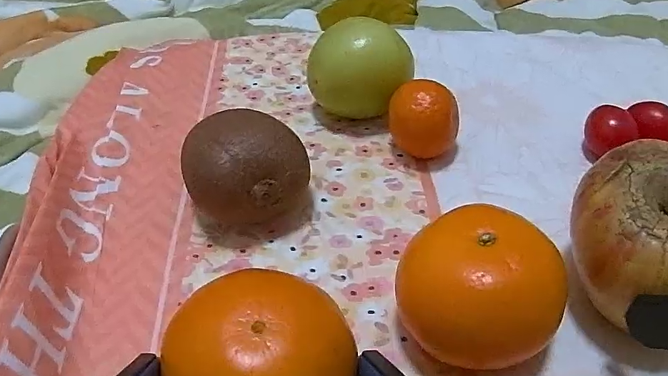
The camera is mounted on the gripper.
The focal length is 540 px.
(1) If the image were rotated 180 degrees, which side of the green apple would the kiwi be on, right or left?
Solution: Right
(2) Seen from the camera, does reaching the green apple from its right put the hand between the kiwi and the green apple?
Solution: No
